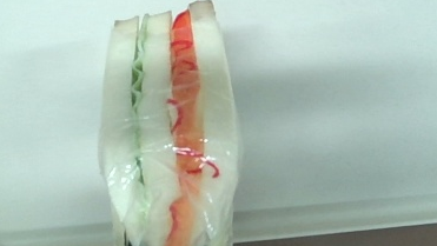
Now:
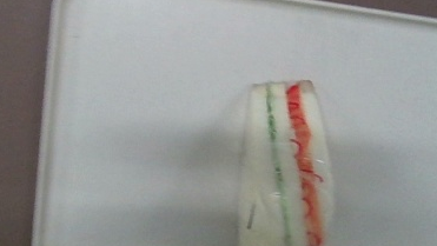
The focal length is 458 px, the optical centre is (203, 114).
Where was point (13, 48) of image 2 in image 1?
out of view
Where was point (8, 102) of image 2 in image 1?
out of view
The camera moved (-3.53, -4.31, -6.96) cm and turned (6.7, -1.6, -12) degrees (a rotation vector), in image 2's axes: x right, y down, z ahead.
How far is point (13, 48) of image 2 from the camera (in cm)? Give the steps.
Same point in image 1: out of view, so can't triangulate
Depth by eye ≈ 34.6 cm
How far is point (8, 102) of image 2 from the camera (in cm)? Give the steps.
Same point in image 1: out of view, so can't triangulate
Depth by eye ≈ 35.3 cm
